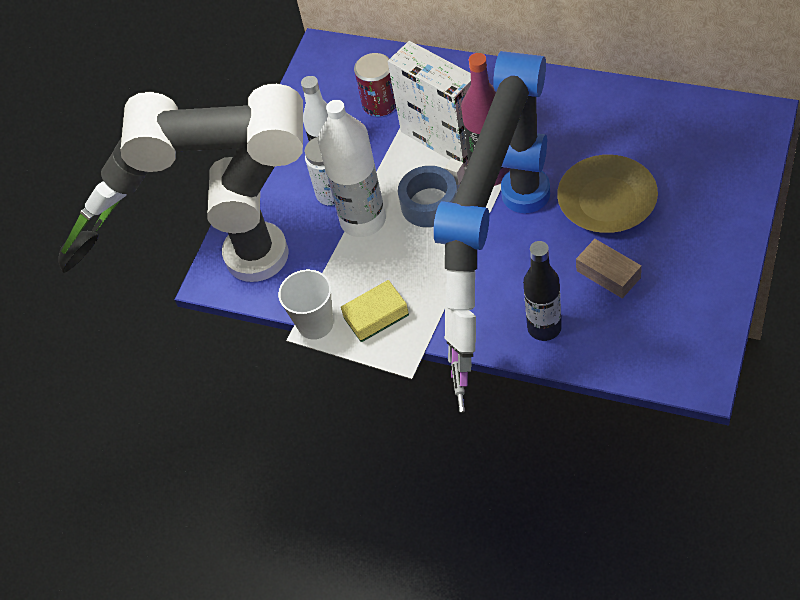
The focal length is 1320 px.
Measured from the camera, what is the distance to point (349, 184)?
2.32 m

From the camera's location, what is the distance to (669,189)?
95.38 inches

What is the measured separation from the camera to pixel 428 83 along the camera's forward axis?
2373 millimetres

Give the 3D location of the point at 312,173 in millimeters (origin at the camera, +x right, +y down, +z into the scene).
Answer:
(-162, -234, 2430)

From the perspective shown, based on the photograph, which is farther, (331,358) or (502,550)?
(331,358)

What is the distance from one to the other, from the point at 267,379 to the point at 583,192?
118.9 centimetres

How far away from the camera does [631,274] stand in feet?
7.49

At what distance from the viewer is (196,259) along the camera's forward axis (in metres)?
2.47

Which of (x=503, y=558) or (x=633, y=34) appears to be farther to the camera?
(x=503, y=558)

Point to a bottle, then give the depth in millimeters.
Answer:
(542, 295), 2161 millimeters

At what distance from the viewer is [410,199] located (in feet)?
7.95

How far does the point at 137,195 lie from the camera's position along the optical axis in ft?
12.24

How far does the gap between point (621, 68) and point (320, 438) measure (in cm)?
119.2

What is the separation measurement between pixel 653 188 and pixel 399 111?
19.86 inches

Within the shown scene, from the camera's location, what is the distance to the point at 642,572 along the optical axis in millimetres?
2925

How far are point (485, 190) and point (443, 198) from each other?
0.30 meters

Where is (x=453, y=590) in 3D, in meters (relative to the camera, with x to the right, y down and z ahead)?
(0.120, 0.653, 2.957)

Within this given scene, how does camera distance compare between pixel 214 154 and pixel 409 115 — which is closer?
pixel 409 115
